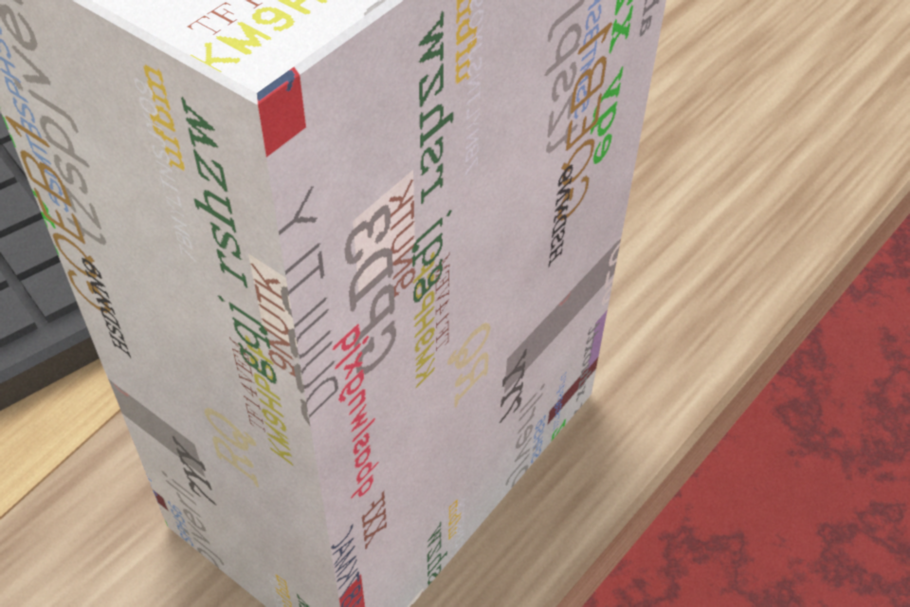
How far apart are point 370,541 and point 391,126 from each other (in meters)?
0.101

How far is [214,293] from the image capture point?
0.524 feet

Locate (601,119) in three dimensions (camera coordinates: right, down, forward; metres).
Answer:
(0.028, -0.035, 0.204)

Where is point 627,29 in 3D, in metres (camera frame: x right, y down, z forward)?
(0.031, -0.049, 0.193)

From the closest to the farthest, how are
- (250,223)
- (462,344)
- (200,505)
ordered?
(250,223) < (462,344) < (200,505)

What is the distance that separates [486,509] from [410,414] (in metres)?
0.080

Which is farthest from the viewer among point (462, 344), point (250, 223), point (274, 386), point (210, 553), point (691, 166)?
point (691, 166)

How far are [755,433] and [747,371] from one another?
86.5 cm

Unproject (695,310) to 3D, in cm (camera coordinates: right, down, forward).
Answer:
(7.2, 0.2, 32.1)

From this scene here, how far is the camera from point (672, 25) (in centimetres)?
41.1

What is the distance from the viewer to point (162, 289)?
0.565 feet

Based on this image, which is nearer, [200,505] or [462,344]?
[462,344]

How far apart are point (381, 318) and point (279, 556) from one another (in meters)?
0.079

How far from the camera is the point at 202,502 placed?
237mm

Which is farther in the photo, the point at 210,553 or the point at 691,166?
the point at 691,166

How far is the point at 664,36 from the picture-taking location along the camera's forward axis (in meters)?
0.407

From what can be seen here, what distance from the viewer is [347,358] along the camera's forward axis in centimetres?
16.7

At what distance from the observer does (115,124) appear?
14.5 cm

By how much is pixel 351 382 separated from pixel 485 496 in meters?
0.102

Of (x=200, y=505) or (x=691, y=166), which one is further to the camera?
(x=691, y=166)

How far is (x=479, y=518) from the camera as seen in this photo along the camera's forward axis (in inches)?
10.62

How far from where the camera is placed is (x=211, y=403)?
191mm

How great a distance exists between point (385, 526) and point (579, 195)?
0.254ft
